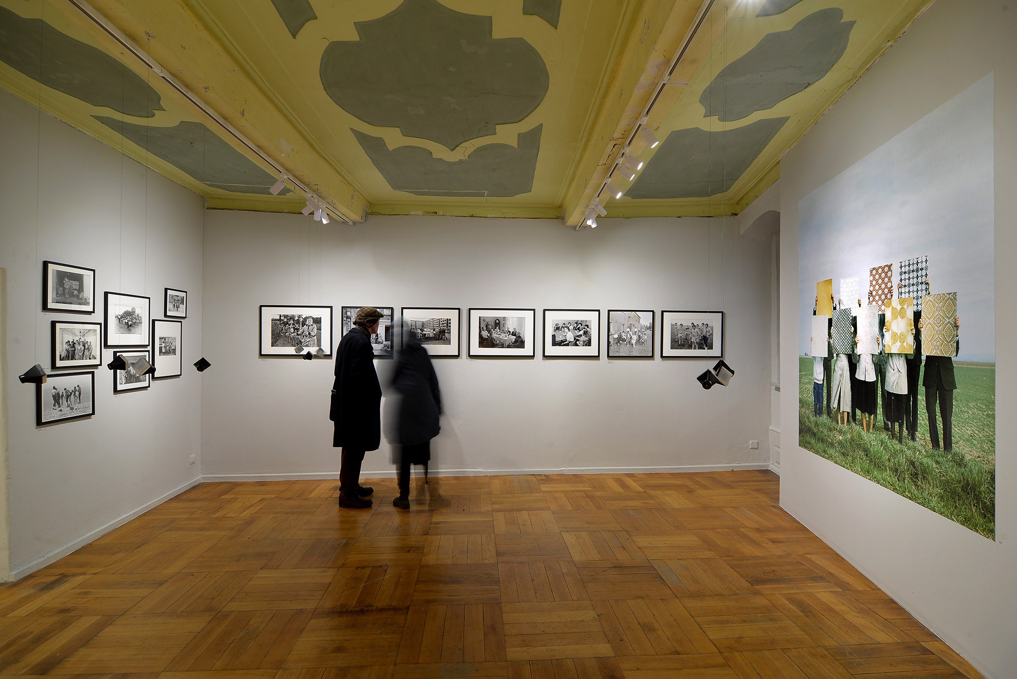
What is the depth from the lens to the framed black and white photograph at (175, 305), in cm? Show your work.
Edges: (175, 289), (175, 318)
Real size across the view ~ 31.5 cm
Size in pixels = 318 - 289 = 29 px
Focal length ~ 450 px
Distance = focal length * real size / size in pixels = 450 * 31.5 / 29 = 488.8 cm
